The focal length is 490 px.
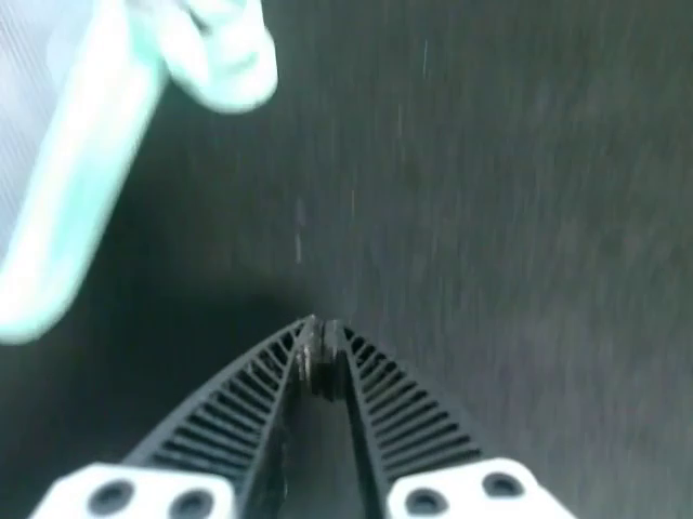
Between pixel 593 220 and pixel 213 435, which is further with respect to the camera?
pixel 593 220

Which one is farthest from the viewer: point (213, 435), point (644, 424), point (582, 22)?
point (582, 22)

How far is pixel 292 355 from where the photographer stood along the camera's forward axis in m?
0.12

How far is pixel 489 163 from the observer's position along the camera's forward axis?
0.18m

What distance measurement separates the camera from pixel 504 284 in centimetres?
16.6

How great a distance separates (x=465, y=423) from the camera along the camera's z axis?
0.302 feet

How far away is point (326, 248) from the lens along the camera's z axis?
17.1 cm

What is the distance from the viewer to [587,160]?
182 millimetres

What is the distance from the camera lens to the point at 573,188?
0.18 m

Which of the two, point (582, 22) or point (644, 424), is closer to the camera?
point (644, 424)

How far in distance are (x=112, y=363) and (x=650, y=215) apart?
19.0 centimetres

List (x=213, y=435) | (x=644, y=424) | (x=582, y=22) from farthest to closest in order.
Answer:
1. (x=582, y=22)
2. (x=644, y=424)
3. (x=213, y=435)

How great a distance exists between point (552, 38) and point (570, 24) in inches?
0.45

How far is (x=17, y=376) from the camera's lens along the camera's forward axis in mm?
158

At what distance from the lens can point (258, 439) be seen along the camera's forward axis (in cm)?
9.2

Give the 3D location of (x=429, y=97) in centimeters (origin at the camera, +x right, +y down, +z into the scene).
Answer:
(2.8, -6.4, 19.4)

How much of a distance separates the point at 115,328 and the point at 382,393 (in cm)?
10.4

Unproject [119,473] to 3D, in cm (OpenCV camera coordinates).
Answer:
(-3.7, 3.3, 7.6)

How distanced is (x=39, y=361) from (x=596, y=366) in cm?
18.0

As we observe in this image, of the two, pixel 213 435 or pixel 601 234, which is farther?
pixel 601 234

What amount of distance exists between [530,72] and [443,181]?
0.06 m

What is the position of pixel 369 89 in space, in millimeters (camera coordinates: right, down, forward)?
(5, -69, 196)

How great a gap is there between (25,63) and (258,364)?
0.18 m
